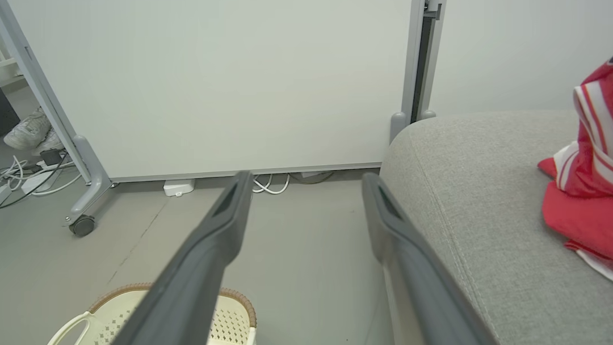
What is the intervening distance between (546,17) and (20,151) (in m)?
2.063

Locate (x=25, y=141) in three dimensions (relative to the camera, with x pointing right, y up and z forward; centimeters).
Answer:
(-126.8, 13.9, 120.2)

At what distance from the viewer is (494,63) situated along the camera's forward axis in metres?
0.664

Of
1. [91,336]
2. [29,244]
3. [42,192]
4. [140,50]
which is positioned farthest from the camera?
[42,192]

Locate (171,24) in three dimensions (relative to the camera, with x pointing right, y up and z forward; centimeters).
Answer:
(-31.9, 34.9, 63.9)

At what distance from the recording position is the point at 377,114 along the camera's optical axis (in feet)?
2.482

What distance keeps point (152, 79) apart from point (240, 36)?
0.878ft

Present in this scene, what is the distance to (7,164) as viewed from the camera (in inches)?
48.89

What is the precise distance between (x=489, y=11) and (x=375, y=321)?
0.715 metres

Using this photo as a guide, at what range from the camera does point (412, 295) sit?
65 mm

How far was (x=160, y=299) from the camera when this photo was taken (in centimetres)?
6.1

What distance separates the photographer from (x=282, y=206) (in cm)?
83.8

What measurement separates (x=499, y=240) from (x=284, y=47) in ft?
1.963

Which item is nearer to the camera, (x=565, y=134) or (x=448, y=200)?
(x=448, y=200)

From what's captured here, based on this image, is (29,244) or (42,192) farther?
(42,192)

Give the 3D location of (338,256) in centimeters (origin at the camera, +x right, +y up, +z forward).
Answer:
(7.7, -20.3, 67.6)

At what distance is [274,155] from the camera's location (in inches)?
33.28

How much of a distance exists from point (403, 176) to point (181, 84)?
2.025 feet

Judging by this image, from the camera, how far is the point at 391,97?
728 millimetres

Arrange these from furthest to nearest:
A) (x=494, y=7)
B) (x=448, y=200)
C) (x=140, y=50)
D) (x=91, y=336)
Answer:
(x=140, y=50) > (x=494, y=7) > (x=91, y=336) > (x=448, y=200)

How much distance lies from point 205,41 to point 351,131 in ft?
1.456

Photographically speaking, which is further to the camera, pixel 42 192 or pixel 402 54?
pixel 42 192

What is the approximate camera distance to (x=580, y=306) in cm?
18.9
